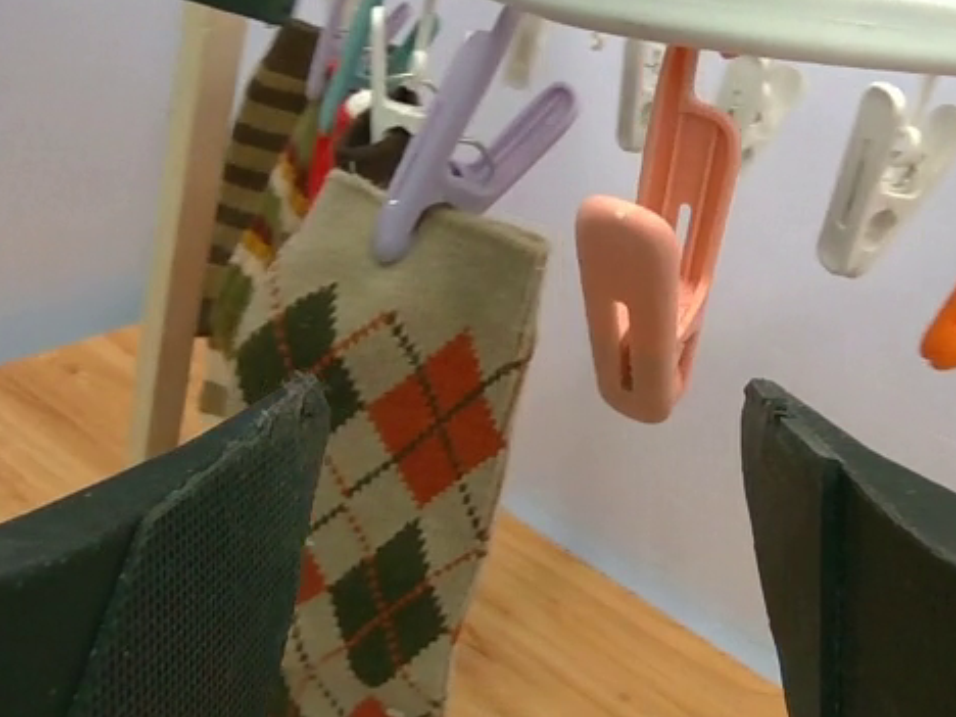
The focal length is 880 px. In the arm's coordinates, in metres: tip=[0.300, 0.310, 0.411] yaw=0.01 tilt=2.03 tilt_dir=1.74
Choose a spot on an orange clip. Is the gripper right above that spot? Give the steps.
Orange clip: pixel (640, 272)
Where the gripper would land: (535, 402)
Error right in the image ≈ 0.010 m
Error up in the image ≈ 0.004 m
Image right, in the arm's axes = (cos(yaw), sin(yaw)) = (cos(0.01), sin(0.01)) = (1.000, 0.010)
Image up, in the arm's axes = (-sin(yaw), cos(yaw)) = (-0.010, 1.000)
Move = error right × image right + error up × image up = 0.010 × (1.000, 0.010) + 0.004 × (-0.010, 1.000) = (0.010, 0.004) m
Goal = tip + move = (0.300, 0.310) + (0.010, 0.004) = (0.310, 0.314) m
Distance to move = √(0.010² + 0.004²) = 0.011 m
Lined up (within 0.02 m)? 0.011 < 0.02, so yes
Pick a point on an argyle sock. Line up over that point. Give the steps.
Argyle sock: pixel (413, 374)
Where the gripper would land: (535, 402)
Error right in the image ≈ -0.023 m
Error up in the image ≈ 0.067 m
Image right, in the arm's axes = (cos(yaw), sin(yaw)) = (cos(0.01), sin(0.01)) = (1.000, 0.010)
Image up, in the arm's axes = (-sin(yaw), cos(yaw)) = (-0.010, 1.000)
Move = error right × image right + error up × image up = -0.023 × (1.000, 0.010) + 0.067 × (-0.010, 1.000) = (-0.024, 0.067) m
Goal = tip + move = (0.300, 0.310) + (-0.024, 0.067) = (0.276, 0.377) m
Distance to move = √((-0.024)² + 0.067²) = 0.071 m
Already lined up (within 0.02 m)? 0.071 ≥ 0.02, so no
